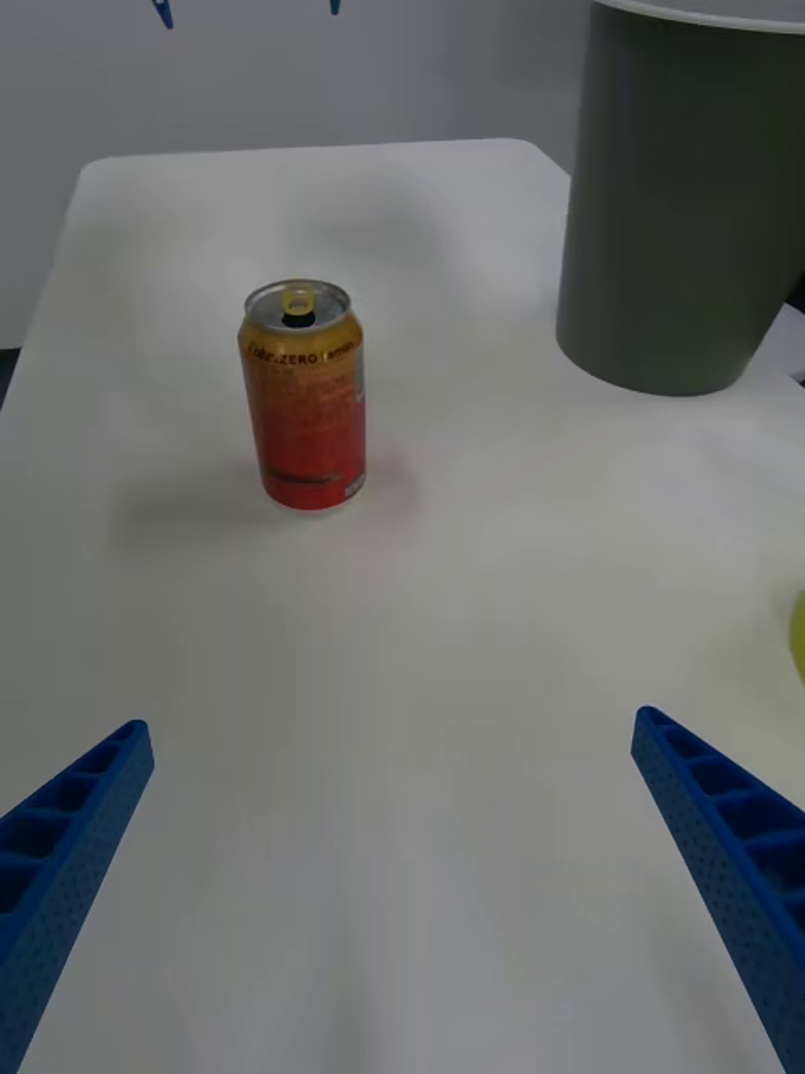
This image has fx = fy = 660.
Whats the length of the can
[cm] Reply in plain English. The estimated length of the can is 12.8 cm.
What width must the gripper clear to close on the can in cm? Reply in plain English. To grasp the can, the gripper must open about 6.3 cm.
Could you estimate how far the can is from the camera in cm? Reply in plain English. The distance between the lens and the can is 32.6 cm.
